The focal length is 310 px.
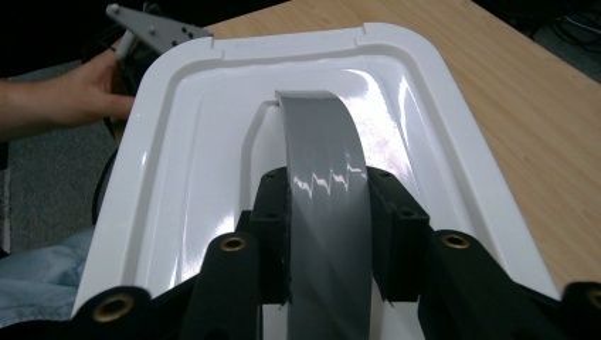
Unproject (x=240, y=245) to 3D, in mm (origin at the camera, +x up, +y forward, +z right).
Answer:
(-17, 68, -13)

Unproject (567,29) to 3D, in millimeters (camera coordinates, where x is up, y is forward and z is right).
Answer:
(718, 1560, 1363)

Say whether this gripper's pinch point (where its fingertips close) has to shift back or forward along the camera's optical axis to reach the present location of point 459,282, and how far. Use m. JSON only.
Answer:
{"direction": "back", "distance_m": 0.057}

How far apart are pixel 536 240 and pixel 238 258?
346mm

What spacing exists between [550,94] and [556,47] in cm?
154.6

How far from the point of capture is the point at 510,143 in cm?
36.4

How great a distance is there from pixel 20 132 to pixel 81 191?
84.8 centimetres

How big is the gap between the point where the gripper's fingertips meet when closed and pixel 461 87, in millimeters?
388

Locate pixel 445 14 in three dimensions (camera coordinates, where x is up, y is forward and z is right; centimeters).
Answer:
(25.8, 50.9, 24.2)

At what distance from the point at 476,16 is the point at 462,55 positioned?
4.51 inches

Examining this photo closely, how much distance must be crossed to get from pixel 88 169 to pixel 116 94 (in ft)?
3.217

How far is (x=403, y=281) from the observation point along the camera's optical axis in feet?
0.243

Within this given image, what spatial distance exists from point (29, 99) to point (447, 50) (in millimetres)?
534

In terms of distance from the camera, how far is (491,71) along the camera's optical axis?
0.432 metres

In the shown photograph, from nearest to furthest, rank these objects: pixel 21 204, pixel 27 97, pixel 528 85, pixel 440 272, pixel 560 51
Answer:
1. pixel 440 272
2. pixel 27 97
3. pixel 528 85
4. pixel 21 204
5. pixel 560 51

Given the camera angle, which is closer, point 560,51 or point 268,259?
point 268,259

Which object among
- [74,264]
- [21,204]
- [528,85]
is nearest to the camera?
[74,264]

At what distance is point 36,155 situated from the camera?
45.09 inches

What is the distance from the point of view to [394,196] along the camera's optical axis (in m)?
0.079

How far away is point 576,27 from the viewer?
59.76 inches

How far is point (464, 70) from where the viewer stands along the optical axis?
434 millimetres

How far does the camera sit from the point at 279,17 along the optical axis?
51.1cm

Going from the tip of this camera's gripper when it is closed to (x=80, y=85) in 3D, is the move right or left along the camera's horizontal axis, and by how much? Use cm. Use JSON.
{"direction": "left", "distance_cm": 23.4}

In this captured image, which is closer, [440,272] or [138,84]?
[440,272]

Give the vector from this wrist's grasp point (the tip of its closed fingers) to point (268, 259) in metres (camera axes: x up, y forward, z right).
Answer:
(-0.015, -0.040, -0.016)

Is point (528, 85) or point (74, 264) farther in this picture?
point (528, 85)

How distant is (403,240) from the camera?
0.235 ft
